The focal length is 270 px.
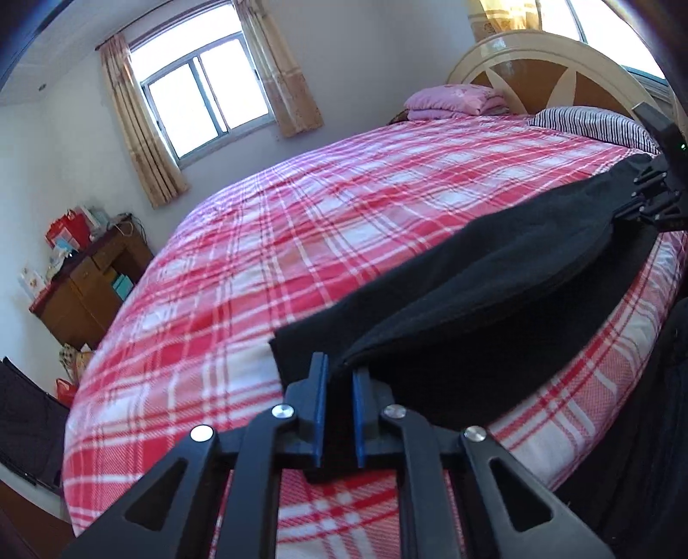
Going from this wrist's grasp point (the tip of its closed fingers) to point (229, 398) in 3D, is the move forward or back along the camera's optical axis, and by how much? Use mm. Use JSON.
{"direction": "forward", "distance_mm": 56}

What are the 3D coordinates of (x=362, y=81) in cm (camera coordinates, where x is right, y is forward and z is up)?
(24.6, 183.3, 194.9)

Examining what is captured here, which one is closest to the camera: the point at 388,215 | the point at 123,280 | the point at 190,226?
the point at 388,215

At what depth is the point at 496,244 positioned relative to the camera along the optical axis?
0.682 ft

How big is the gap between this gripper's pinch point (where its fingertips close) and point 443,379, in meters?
0.064

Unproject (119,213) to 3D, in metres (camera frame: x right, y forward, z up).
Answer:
(-2.045, 1.777, 0.761)

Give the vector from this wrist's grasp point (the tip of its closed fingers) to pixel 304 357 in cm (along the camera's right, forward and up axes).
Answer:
(-2.2, 4.8, -1.0)

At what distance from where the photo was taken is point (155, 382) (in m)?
0.211

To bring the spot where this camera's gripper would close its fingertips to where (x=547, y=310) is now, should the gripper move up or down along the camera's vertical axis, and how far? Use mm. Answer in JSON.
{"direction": "up", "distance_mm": 23}

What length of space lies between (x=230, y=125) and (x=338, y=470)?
2.526 meters

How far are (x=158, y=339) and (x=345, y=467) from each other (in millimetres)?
278

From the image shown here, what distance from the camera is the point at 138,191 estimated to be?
1.769 metres

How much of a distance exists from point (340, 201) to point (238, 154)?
1.992m

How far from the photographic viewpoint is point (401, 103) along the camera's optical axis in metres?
2.010

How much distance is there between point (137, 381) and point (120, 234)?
2.166m

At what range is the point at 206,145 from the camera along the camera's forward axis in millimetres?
1835

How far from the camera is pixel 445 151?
57.6cm

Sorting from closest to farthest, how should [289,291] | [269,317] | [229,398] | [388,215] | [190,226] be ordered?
[229,398]
[269,317]
[289,291]
[388,215]
[190,226]

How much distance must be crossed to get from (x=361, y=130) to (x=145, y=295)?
232.5cm

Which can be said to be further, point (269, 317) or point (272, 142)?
point (272, 142)

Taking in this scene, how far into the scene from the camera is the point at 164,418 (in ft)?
0.577

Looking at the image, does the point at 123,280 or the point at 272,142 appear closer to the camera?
the point at 123,280

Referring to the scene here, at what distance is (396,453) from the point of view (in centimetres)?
6.3

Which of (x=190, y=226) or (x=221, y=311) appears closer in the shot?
(x=221, y=311)

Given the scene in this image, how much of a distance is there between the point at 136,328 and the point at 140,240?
220.6 cm

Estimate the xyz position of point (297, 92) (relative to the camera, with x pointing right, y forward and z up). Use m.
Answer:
(-0.315, 1.691, 1.661)

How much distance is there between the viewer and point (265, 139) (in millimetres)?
1942
